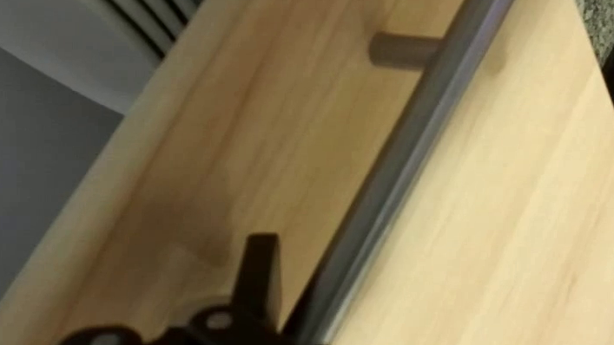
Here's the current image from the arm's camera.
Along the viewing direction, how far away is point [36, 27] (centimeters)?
Approx. 30.8 cm
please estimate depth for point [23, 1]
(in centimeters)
Approx. 27.8 cm
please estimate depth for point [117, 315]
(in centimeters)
Approx. 14.9 cm
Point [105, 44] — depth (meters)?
Approx. 0.262 m
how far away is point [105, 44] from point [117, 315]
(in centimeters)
Approx. 14.6 cm
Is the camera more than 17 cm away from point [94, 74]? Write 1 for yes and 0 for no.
1
